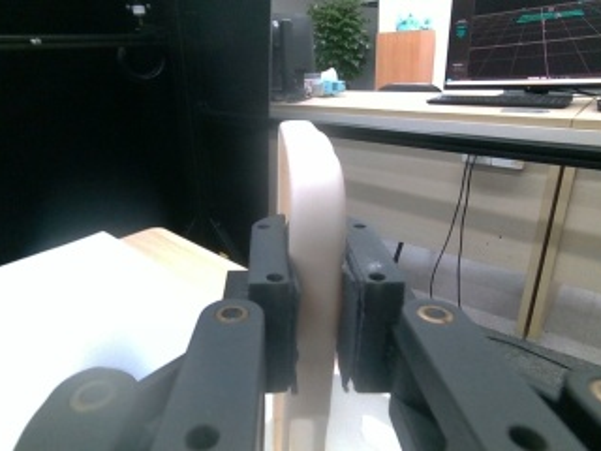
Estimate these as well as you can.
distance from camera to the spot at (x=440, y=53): 430.7 centimetres
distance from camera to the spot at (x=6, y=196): 123.4 centimetres
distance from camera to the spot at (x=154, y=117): 157.6 centimetres
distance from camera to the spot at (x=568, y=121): 110.6 centimetres
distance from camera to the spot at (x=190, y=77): 147.3 centimetres
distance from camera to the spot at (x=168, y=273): 53.9 centimetres
